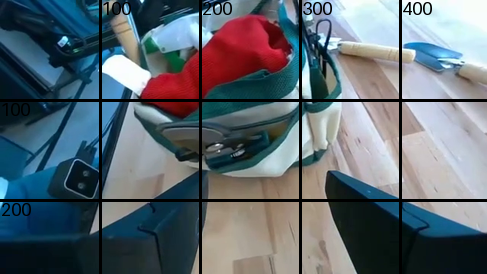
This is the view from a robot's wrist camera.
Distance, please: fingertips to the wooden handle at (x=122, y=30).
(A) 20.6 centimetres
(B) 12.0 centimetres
A
